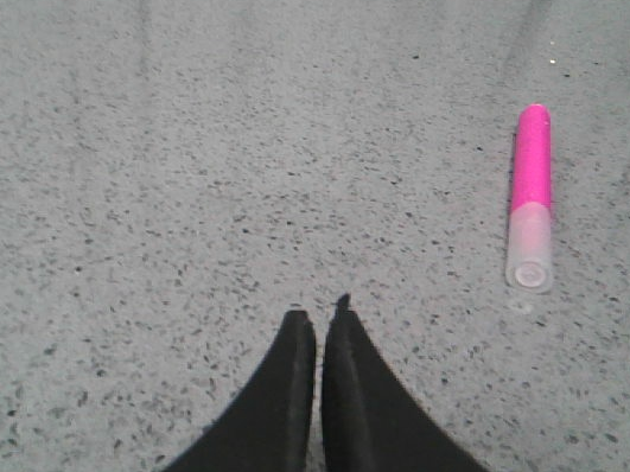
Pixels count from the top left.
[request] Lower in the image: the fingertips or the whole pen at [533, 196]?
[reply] The fingertips
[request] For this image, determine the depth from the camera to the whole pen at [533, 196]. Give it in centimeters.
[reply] 23.7 cm
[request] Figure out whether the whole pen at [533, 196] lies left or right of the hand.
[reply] Right
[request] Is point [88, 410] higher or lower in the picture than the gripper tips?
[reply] Lower
